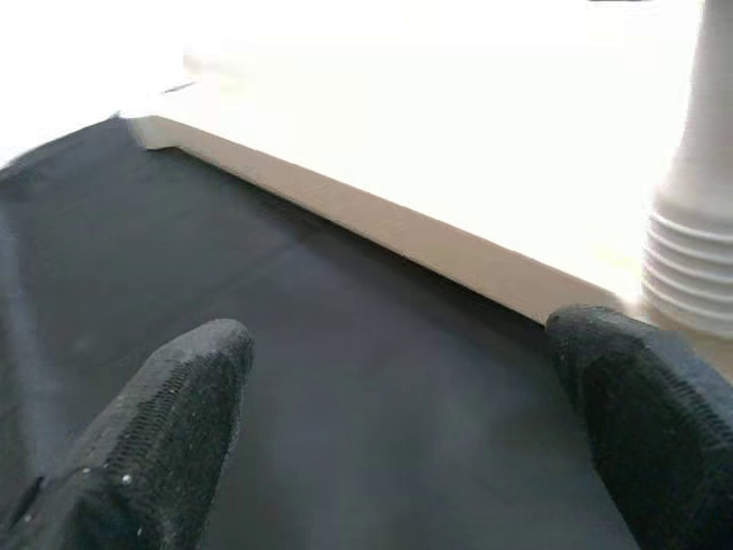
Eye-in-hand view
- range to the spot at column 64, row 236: 378 mm
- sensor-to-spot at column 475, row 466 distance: 172 mm
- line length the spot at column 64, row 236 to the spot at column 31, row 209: 95 mm
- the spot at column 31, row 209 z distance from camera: 436 mm
